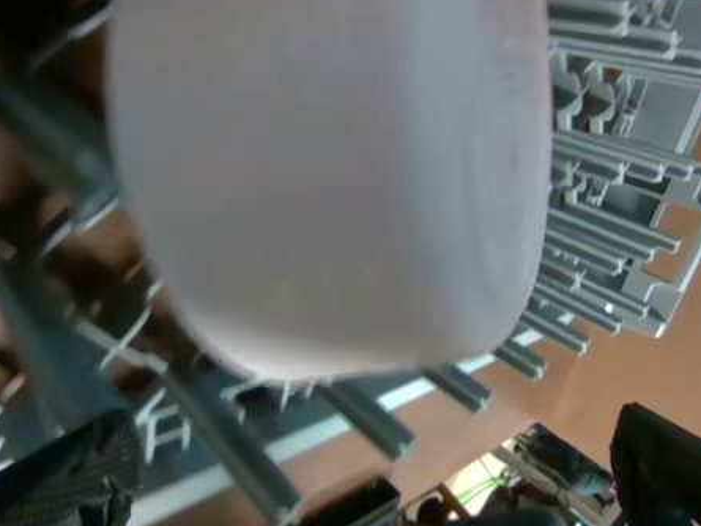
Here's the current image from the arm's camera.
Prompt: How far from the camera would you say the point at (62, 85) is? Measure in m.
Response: approximately 0.141 m

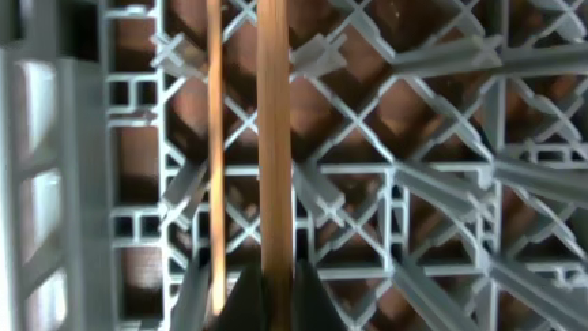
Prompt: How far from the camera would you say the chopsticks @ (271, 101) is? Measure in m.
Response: approximately 0.084 m

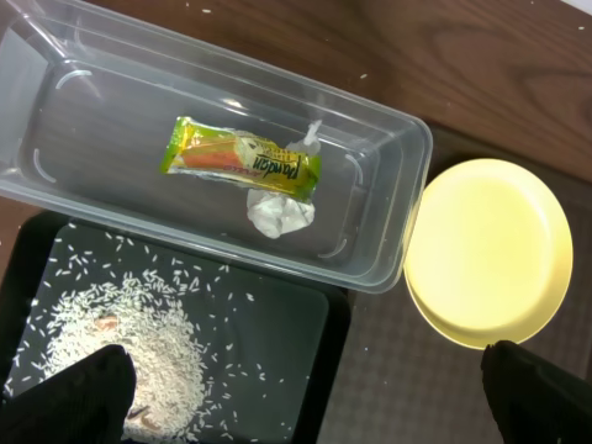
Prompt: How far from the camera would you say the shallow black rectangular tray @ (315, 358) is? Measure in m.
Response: approximately 0.378 m

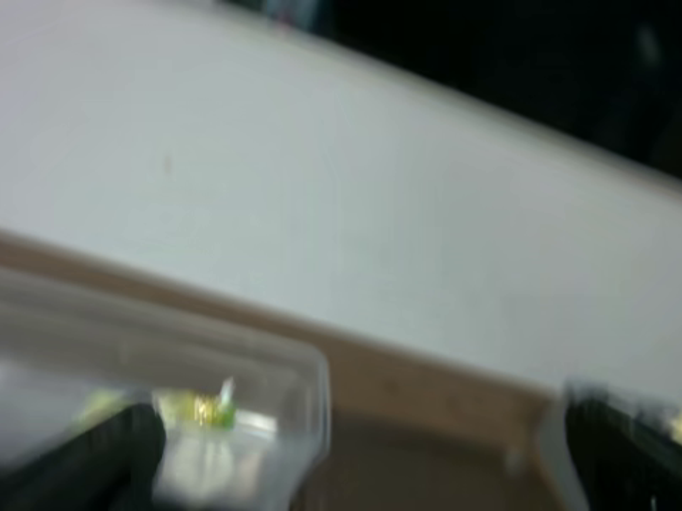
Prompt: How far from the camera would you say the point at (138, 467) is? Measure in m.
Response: approximately 0.085 m

